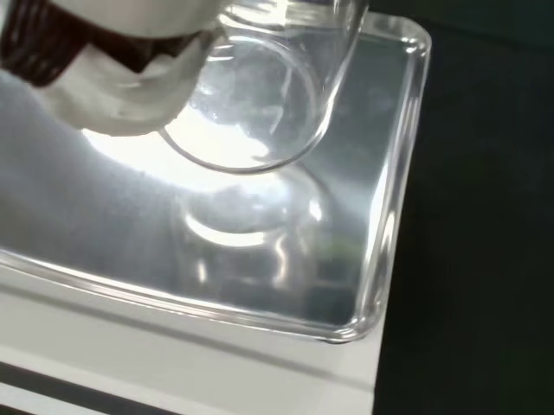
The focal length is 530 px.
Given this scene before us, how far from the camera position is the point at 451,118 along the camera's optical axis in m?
0.308

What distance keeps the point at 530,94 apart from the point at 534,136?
34mm

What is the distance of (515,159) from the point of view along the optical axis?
0.294 metres

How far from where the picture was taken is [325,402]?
0.182 metres

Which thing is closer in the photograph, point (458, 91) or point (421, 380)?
point (421, 380)

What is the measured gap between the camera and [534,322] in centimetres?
23.9

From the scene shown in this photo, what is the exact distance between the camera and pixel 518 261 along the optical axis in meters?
0.257

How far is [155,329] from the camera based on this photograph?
194mm

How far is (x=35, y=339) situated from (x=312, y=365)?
99 millimetres

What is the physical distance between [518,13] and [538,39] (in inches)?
1.10

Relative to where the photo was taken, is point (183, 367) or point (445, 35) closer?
point (183, 367)

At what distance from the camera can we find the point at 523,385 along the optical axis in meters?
0.223

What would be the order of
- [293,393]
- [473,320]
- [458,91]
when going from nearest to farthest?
[293,393]
[473,320]
[458,91]

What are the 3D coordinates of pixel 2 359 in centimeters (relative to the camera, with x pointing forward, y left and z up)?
(18.7, 9.7, -5.3)

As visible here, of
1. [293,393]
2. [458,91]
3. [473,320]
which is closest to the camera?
[293,393]

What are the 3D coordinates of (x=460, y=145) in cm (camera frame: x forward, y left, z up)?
(29.6, -10.1, 3.5)

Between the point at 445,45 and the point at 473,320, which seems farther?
the point at 445,45

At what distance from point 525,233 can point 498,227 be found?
0.54 inches

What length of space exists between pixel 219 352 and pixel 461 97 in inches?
8.56

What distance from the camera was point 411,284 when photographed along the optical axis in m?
0.246

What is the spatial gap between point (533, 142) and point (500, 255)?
0.083 metres

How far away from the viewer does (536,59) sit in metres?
0.343

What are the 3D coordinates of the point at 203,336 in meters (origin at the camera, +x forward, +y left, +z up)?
(0.193, 0.028, -0.047)
